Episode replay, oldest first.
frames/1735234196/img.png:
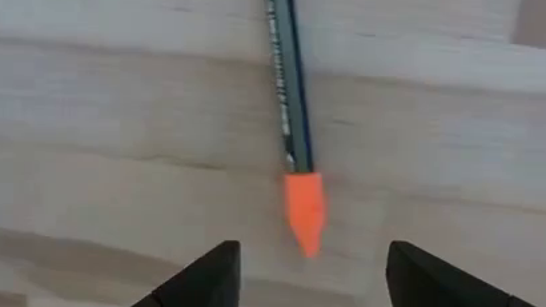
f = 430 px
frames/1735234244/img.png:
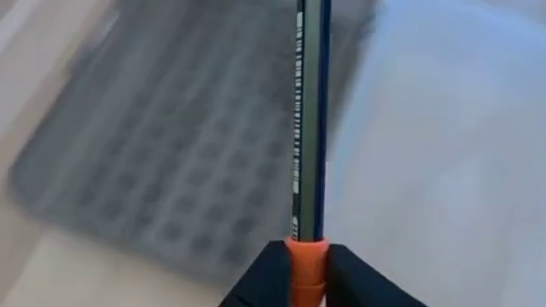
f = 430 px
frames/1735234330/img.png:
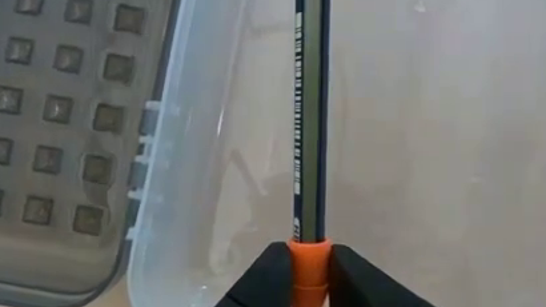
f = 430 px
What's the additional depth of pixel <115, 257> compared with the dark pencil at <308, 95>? Approx. 3.6 cm
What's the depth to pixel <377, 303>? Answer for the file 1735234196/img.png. Approx. 13.6 cm
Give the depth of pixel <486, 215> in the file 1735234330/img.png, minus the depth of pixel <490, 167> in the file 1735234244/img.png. -13.0 cm
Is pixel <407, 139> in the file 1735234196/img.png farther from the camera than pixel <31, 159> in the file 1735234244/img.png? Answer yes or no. No
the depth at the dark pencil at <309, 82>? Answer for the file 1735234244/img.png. Approx. 10.0 cm
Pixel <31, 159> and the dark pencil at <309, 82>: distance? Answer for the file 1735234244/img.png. Approx. 19.1 cm
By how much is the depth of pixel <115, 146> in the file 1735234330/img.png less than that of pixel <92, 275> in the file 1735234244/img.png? 7.5 cm
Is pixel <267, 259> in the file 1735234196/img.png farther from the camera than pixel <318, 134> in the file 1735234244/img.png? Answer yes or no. Yes
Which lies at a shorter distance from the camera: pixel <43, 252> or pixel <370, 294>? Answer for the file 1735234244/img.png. Pixel <370, 294>
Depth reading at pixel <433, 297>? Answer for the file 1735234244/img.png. Approx. 22.3 cm
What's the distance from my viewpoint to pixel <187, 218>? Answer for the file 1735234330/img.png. Approx. 13.5 cm
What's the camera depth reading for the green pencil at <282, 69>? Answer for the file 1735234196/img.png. Approx. 12.3 cm
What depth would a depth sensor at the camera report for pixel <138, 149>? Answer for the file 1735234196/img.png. Approx. 12.8 cm
